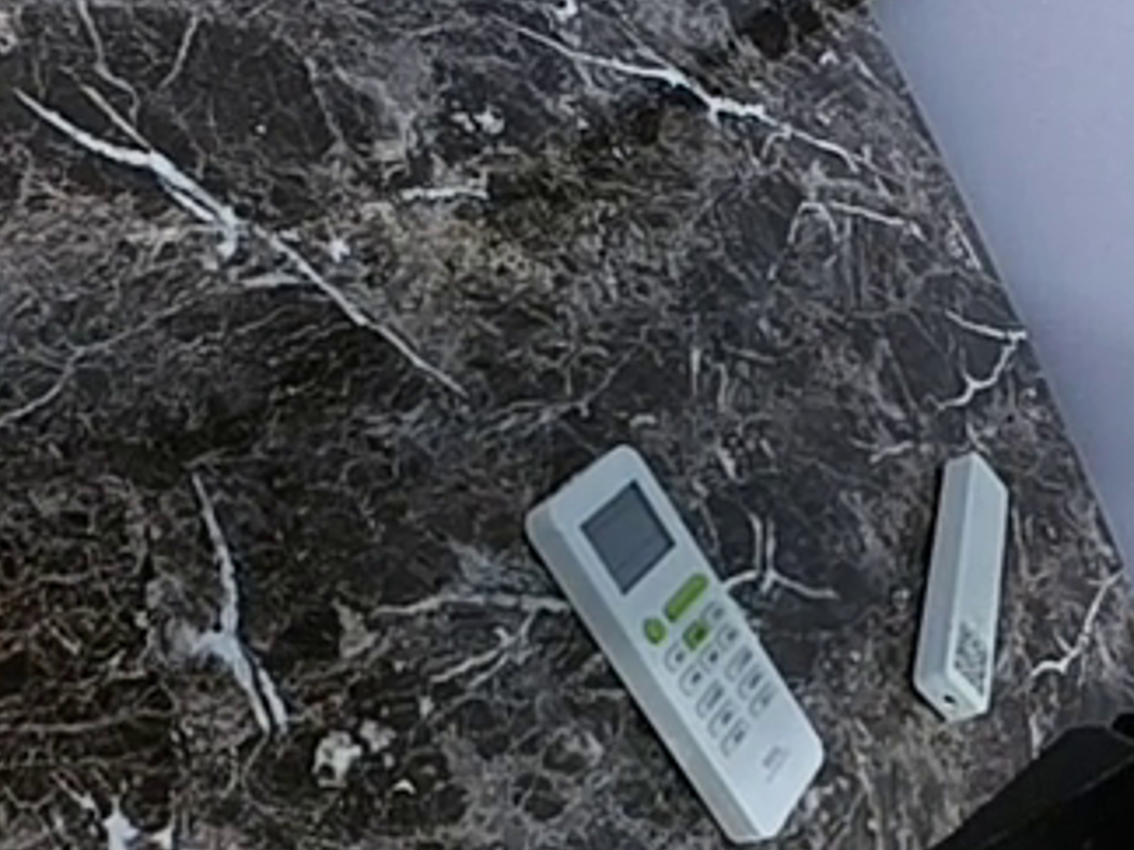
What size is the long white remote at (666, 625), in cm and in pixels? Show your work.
Actual span ≈ 13.7 cm
Edge pixels: (573, 479), (787, 812)
Span in pixels = √((787 − 573)² + (812 − 479)²) = 396 px
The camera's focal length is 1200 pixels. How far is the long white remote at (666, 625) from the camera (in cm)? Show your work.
Depth = focal length × actual span ÷ span in pixels = 1200 × 13.7 ÷ 396 = 41.5 cm
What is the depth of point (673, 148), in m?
0.544
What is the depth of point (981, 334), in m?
0.739
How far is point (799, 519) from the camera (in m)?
0.505
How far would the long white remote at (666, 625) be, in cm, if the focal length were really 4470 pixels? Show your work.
Depth = focal length × actual span ÷ span in pixels = 4470 × 13.7 ÷ 396 = 154.6 cm
